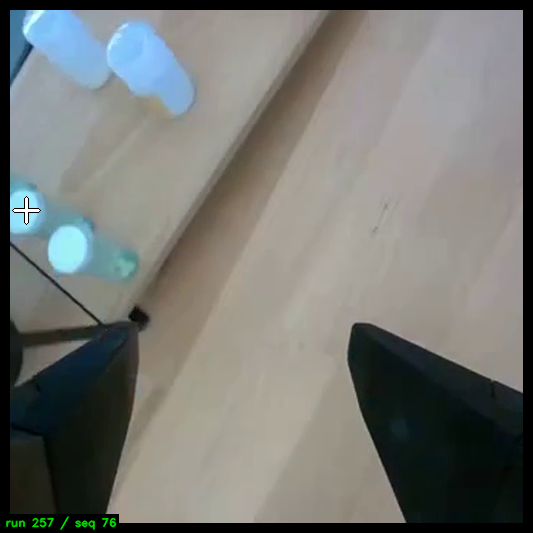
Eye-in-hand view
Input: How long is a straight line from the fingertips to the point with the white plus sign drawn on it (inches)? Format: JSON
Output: {"value_in": 7.9}
